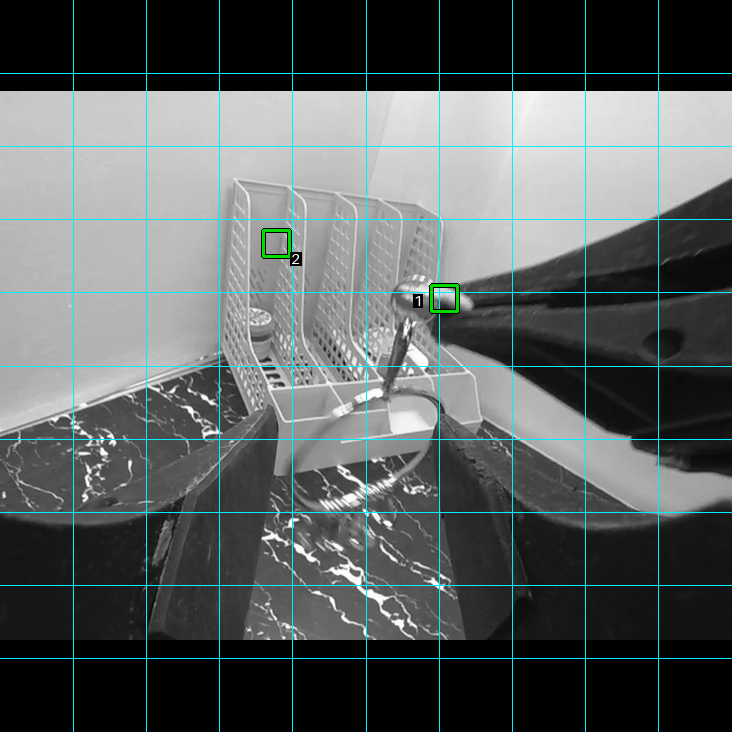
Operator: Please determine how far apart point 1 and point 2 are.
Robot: The estimated distance from point 2 to point 1 is 60.3 cm.
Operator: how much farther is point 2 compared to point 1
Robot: From the viewpoint, point 2 is farther than point 1 by approximately 55.6 cm.
